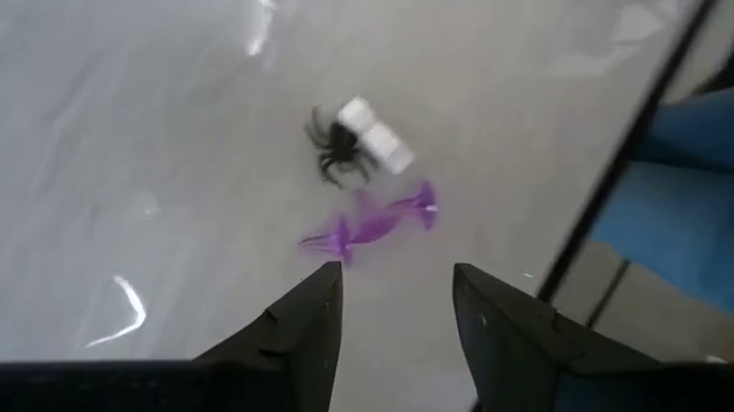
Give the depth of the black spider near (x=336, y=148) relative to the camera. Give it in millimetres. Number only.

159

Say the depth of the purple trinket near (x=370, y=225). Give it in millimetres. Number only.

180

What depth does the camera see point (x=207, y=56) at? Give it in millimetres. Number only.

132

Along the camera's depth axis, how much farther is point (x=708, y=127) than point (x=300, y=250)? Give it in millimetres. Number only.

54

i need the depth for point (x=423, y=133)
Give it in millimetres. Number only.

177

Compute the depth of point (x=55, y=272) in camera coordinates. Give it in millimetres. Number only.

134

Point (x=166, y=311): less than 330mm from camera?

yep

